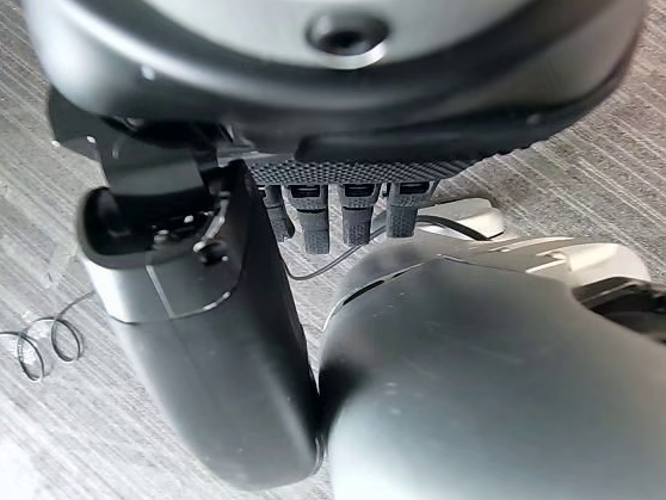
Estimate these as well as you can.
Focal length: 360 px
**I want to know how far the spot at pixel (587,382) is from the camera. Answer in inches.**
Seen from the camera, the spot at pixel (587,382) lies at a depth of 2.5 in.

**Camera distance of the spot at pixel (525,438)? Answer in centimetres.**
Seen from the camera, the spot at pixel (525,438) lies at a depth of 6.0 cm.

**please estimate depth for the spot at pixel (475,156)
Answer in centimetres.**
The spot at pixel (475,156) sits 6.9 cm from the camera.

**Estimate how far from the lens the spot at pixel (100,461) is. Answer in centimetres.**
In camera coordinates, the spot at pixel (100,461) has a depth of 75.7 cm.

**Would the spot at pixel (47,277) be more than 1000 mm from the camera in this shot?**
no

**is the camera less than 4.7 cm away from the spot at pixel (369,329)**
no

